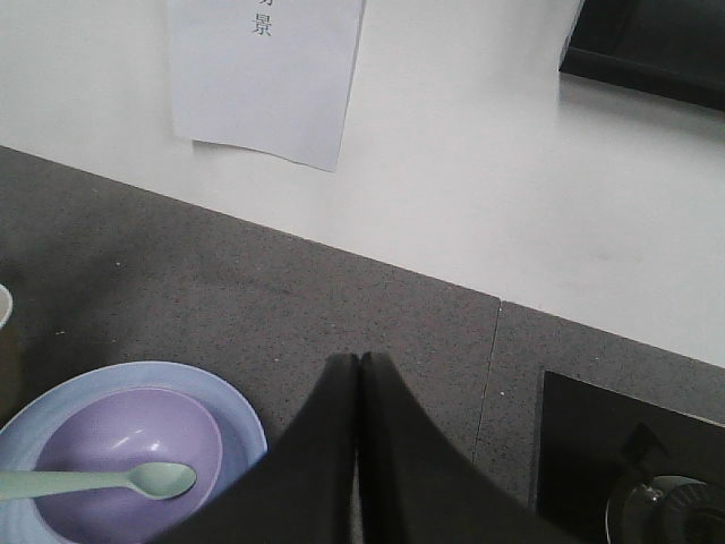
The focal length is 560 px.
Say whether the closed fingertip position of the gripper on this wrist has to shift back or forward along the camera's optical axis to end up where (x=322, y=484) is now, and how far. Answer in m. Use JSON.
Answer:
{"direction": "back", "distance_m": 0.050}

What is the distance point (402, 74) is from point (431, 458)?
0.572m

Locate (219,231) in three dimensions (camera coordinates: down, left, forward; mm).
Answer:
(-31, 193, 760)

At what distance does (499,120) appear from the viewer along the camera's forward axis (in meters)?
0.600

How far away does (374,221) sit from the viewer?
28.54 inches

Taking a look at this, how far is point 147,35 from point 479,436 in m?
0.584

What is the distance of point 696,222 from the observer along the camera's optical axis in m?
0.597

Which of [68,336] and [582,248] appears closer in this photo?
[68,336]

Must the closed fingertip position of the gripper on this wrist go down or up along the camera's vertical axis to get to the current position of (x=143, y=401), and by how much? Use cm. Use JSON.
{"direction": "down", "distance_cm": 9.4}

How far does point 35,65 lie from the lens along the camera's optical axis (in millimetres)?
742

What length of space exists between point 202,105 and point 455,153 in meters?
0.309

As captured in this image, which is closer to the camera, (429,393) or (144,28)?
(429,393)

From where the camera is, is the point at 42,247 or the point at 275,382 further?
the point at 42,247

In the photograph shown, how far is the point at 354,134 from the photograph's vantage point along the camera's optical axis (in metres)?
0.662

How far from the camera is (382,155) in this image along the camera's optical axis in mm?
667

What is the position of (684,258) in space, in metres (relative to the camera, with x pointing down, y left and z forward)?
(0.004, -0.354, 0.624)

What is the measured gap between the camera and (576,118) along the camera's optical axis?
57.4 centimetres

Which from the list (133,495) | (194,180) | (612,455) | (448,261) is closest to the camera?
(133,495)

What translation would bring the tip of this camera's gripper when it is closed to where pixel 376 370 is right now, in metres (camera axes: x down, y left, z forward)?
(-0.008, -0.003, -0.013)

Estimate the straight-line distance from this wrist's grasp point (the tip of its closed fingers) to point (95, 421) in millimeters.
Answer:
420

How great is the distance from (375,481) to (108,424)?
0.456 metres

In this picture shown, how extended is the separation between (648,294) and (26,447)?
0.650 metres

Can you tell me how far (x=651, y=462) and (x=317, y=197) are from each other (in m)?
0.472

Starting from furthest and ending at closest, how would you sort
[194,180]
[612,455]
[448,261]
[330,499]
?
[194,180], [448,261], [612,455], [330,499]

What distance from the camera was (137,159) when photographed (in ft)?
2.574

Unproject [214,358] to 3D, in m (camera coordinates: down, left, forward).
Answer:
(0.109, 0.155, 0.590)

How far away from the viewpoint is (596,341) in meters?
0.690
